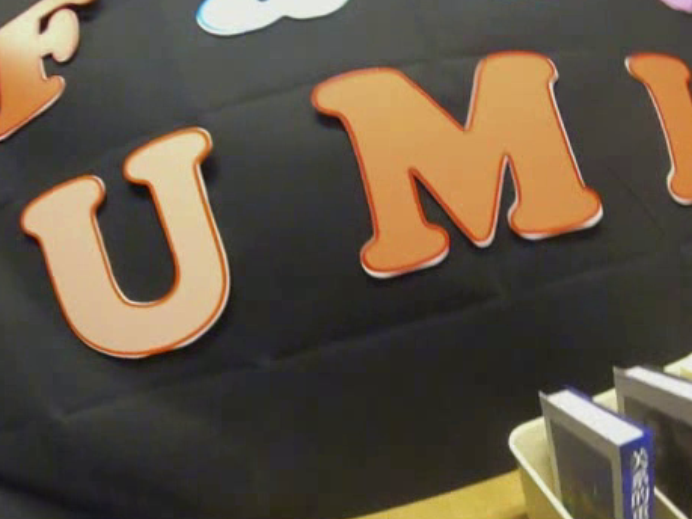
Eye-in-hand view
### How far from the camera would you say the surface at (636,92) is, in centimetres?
Around 61.5 centimetres.

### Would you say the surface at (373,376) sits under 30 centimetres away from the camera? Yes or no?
No.

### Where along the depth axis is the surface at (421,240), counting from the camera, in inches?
Around 25.3 inches.

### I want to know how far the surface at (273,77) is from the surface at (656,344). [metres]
Around 0.731 metres.

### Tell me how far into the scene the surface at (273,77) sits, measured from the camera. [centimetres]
Around 62.8 centimetres.

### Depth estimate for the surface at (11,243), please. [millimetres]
Around 619 millimetres.

